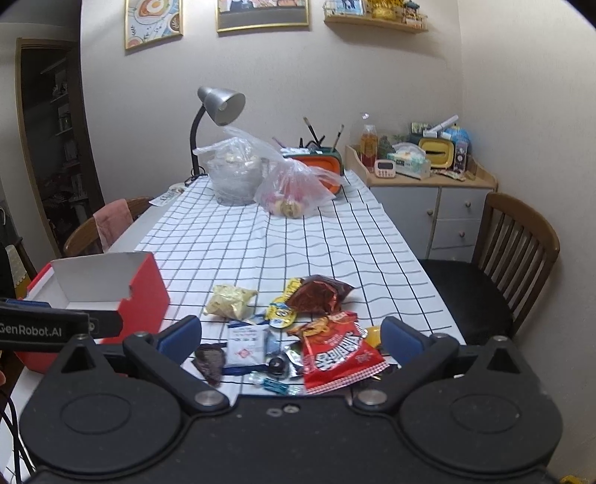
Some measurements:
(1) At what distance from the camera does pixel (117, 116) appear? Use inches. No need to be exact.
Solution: Maybe 40 inches.
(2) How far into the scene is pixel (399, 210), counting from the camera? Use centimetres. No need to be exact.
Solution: Roughly 95 centimetres from the viewpoint.
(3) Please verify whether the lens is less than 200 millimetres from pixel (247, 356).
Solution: No
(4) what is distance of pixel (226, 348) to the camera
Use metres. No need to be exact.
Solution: Approximately 0.36 metres.
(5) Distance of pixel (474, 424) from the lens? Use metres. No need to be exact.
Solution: About 0.04 metres from the camera.
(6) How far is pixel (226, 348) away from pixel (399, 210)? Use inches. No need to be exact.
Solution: About 32 inches, straight-line.
